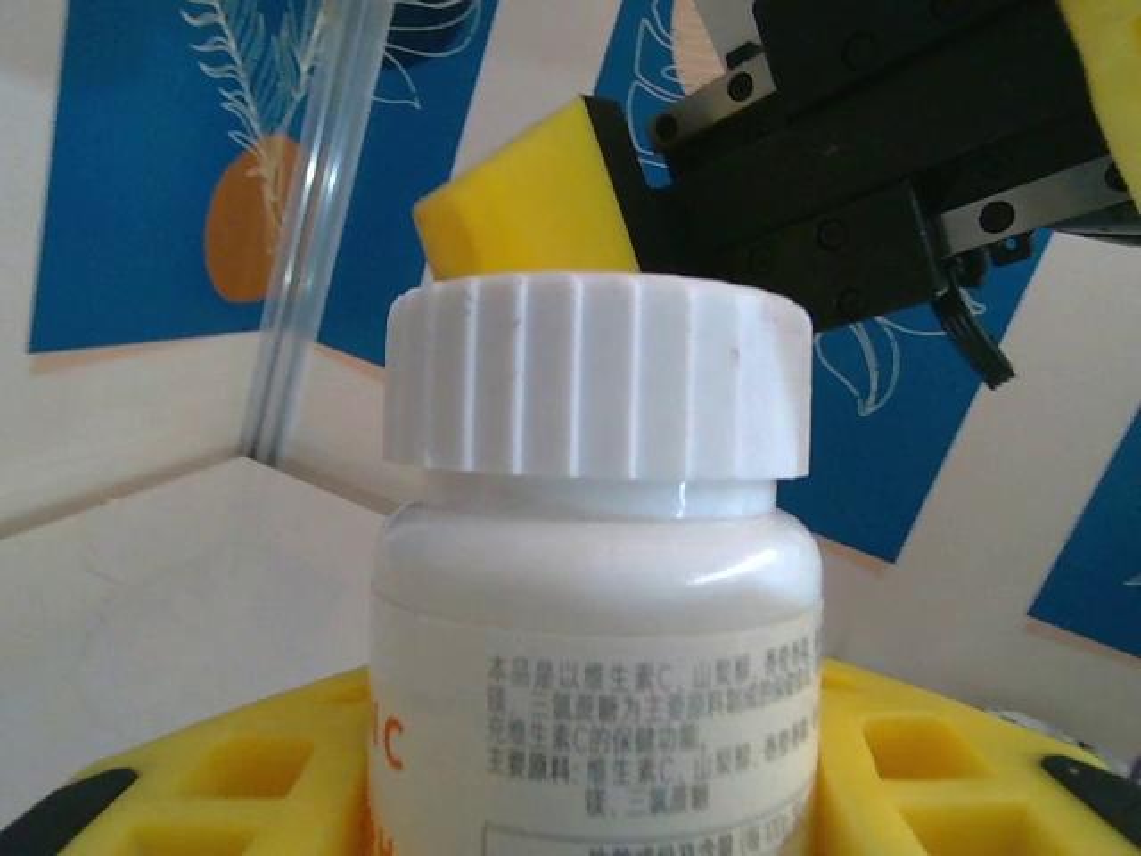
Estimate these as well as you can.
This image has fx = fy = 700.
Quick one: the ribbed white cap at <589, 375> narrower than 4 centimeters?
Yes

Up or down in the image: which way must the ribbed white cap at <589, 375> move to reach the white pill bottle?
Down

